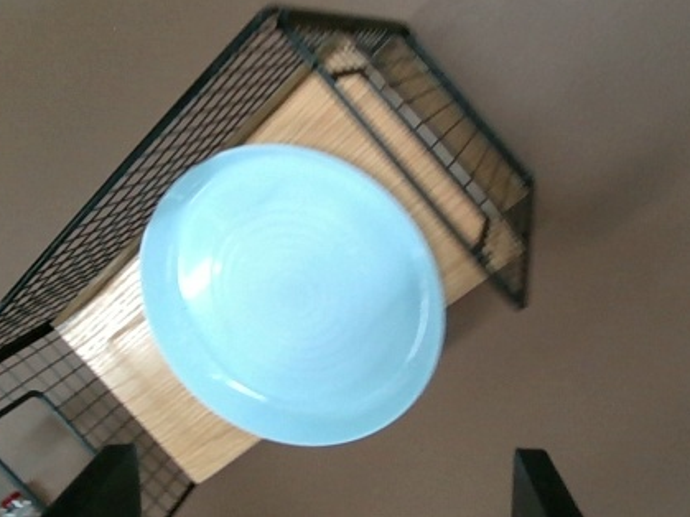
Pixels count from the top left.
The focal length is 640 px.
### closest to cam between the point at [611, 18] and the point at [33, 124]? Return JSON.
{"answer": "point at [611, 18]"}

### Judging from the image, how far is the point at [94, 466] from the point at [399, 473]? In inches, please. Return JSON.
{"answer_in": 19.7}

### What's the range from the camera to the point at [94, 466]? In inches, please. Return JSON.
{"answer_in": 5.5}

